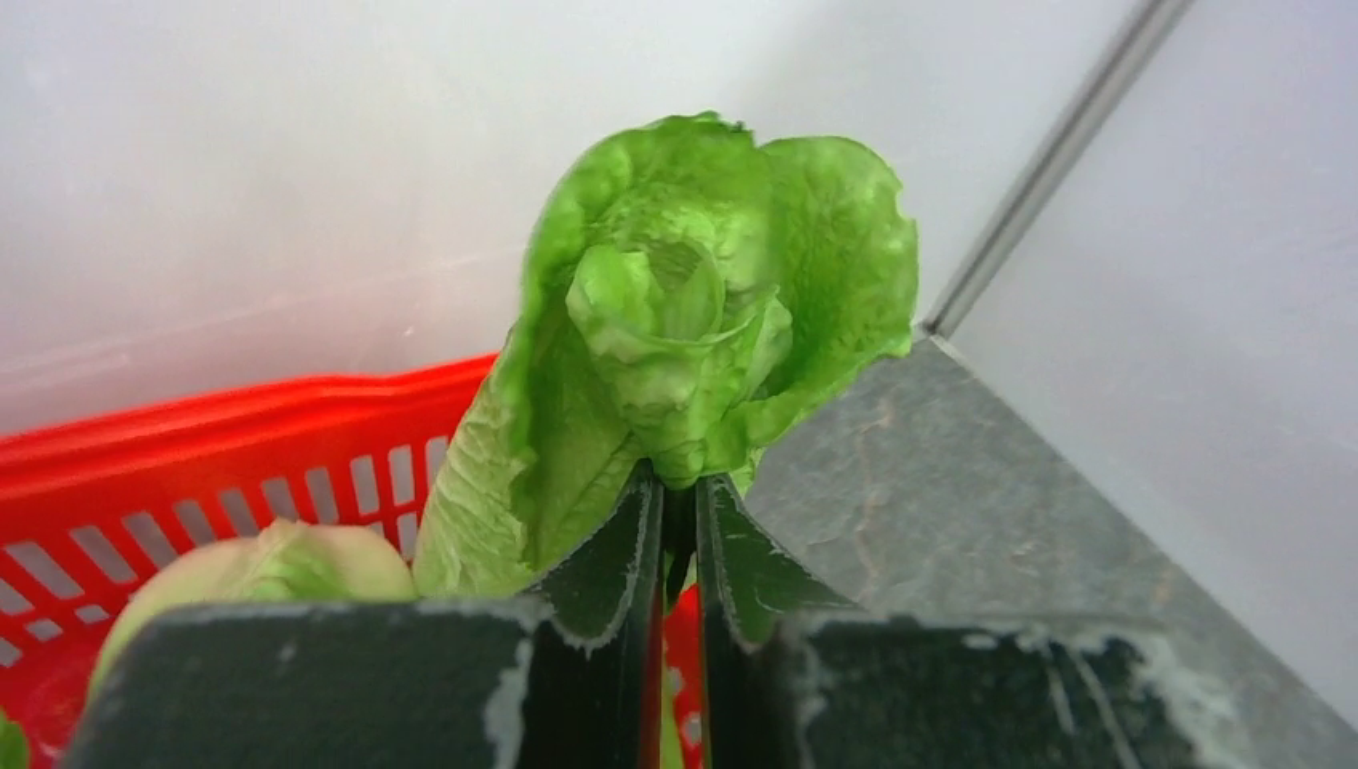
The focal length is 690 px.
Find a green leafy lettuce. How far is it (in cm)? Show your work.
Pixel: (723, 263)
Edges: (533, 234), (744, 486)
Span in the image = √((744 - 533)² + (486 - 234)²) = 329 px
Real span ≈ 6.3 cm
Depth = focal length × real span / span in the image = 690 × 6.3 / 329 = 13.2 cm
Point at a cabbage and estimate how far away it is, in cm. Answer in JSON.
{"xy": [303, 561], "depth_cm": 24.2}
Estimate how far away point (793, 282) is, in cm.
12.9
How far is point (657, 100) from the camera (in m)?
0.339
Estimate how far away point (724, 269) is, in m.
0.121
